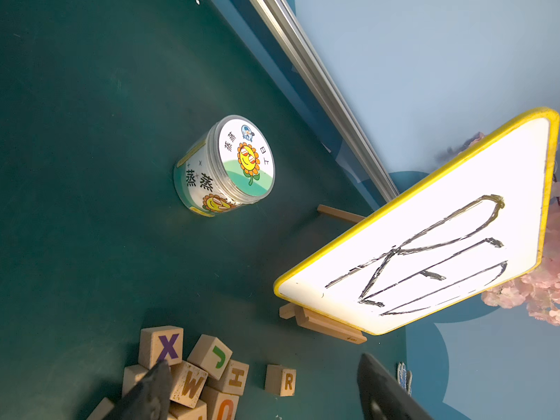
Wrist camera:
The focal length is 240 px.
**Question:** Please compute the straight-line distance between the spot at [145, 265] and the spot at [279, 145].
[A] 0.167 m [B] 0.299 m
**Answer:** [B]

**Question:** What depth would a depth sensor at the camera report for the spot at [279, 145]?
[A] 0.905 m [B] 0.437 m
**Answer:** [B]

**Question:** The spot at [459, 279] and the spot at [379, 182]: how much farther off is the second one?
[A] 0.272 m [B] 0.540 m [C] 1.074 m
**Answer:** [A]

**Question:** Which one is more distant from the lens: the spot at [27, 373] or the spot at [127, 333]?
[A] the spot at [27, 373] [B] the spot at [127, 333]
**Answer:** [B]

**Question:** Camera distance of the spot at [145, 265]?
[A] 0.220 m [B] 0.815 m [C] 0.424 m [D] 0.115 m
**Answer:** [A]

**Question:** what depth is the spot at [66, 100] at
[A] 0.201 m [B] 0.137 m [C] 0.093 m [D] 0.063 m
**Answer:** [A]

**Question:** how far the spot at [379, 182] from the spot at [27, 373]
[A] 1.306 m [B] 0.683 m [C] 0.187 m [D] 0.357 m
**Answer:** [B]

